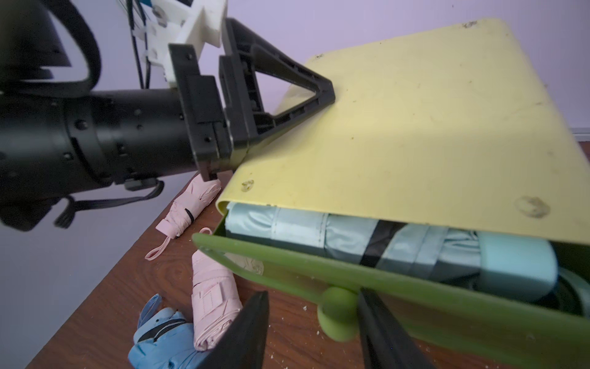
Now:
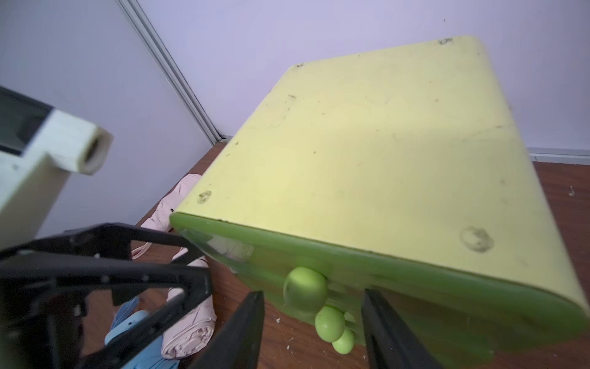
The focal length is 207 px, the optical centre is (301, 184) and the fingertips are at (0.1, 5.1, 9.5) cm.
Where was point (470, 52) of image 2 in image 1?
[498, 34]
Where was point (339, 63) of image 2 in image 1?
[360, 49]
